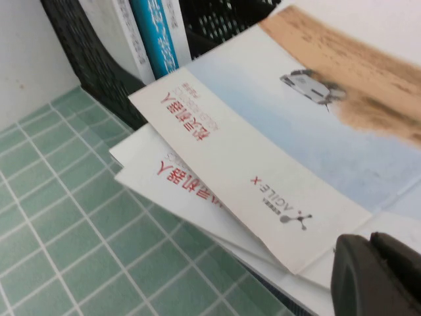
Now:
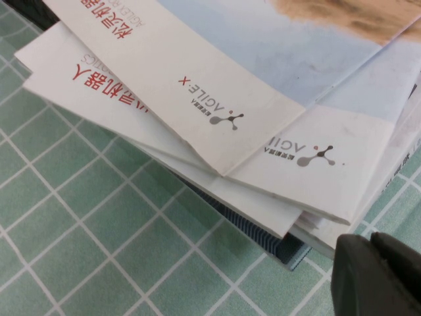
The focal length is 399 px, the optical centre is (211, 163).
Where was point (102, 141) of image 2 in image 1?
[171, 224]
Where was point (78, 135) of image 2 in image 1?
[149, 217]
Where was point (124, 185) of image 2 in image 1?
[189, 268]
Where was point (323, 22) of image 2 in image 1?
[385, 133]
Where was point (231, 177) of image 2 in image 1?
[301, 275]
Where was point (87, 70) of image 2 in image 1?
[169, 167]
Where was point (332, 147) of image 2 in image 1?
hidden
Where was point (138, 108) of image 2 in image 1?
[213, 202]
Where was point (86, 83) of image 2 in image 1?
[168, 178]
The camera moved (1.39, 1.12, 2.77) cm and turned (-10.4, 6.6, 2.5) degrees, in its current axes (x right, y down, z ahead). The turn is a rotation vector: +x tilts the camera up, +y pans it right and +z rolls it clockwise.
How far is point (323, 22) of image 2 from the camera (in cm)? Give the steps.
In image 1: (385, 133)
Lens distortion: small
Without the rotation = (385, 133) rotated by (10.4, -6.6, -2.5) degrees = (334, 55)
Disparity in y = 55 - 22 = 33 px
Pixels from centre = 55 - 163 = -108 px
Depth = (focal length × move down - pixels from centre × move ahead) / disparity = (399 × 1.12 - (-108) × 2.77) / 33 = (446.88 - (-299.16)) / 33 = 746.04 / 33 = 22.6 cm
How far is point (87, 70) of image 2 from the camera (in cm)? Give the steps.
In image 1: (169, 167)
Lens distortion: small
Without the rotation = (169, 167) rotated by (10.4, -6.6, -2.5) degrees = (119, 96)
Disparity in x = 119 - 87 = 32 px
Pixels from centre = 119 - 211 = -92 px
Depth = (focal length × move right - pixels from centre × move ahead) / disparity = (399 × 1.39 - (-92) × 2.77) / 32 = (554.61 - (-254.84)) / 32 = 809.45 / 32 = 25.3 cm
